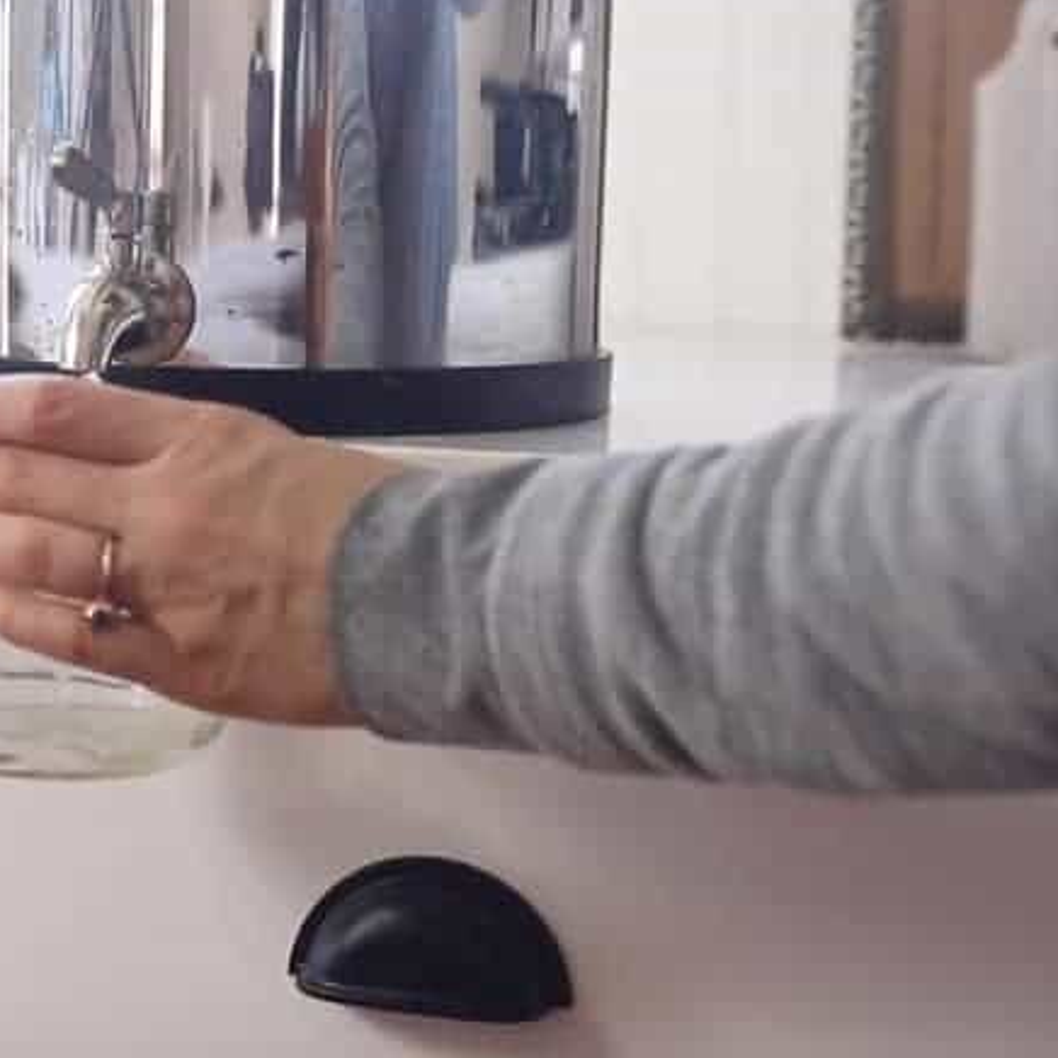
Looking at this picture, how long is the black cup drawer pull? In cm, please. Based on the photo, the length of the black cup drawer pull is estimated at 8.4 centimeters.
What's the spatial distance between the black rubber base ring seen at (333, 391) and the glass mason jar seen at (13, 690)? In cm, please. The black rubber base ring seen at (333, 391) and the glass mason jar seen at (13, 690) sit about 16.2 centimeters from each other.
